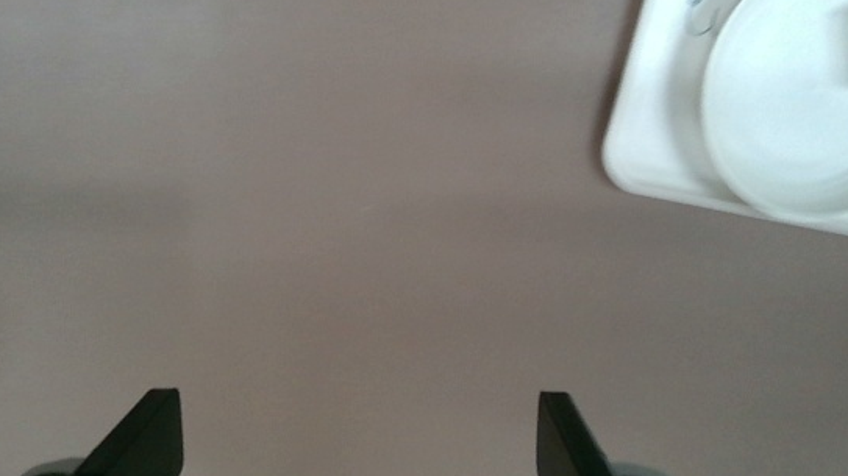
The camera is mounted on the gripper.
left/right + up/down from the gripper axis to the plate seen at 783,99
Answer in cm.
right 30.4 cm / up 11.2 cm
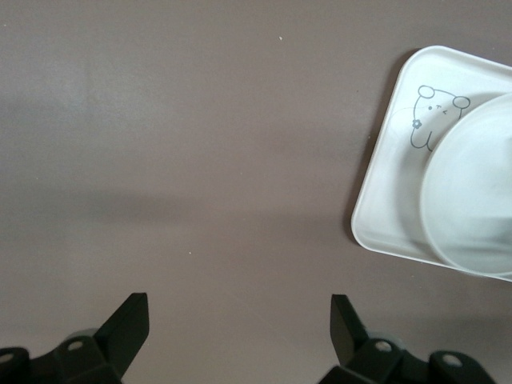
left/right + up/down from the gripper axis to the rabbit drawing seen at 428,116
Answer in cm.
right 19.1 cm / up 13.2 cm
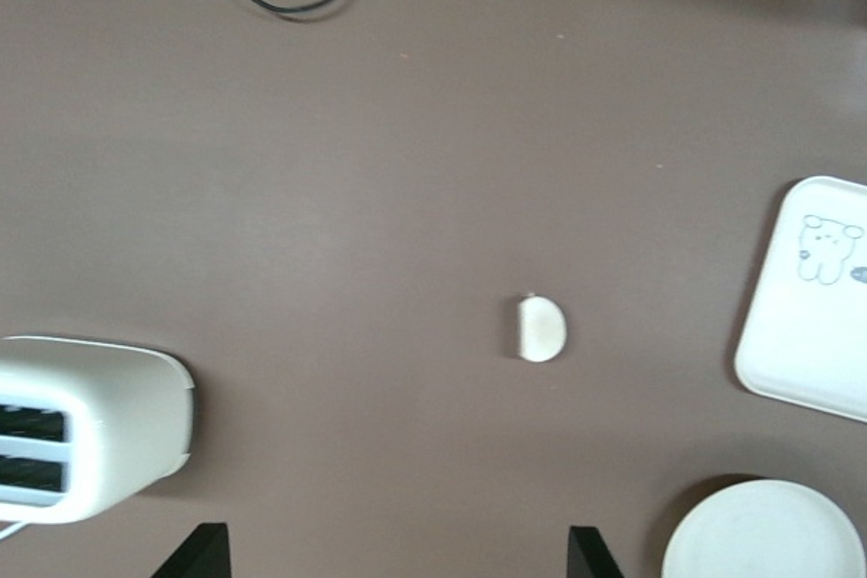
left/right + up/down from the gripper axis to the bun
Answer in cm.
right 11.7 cm / up 4.0 cm
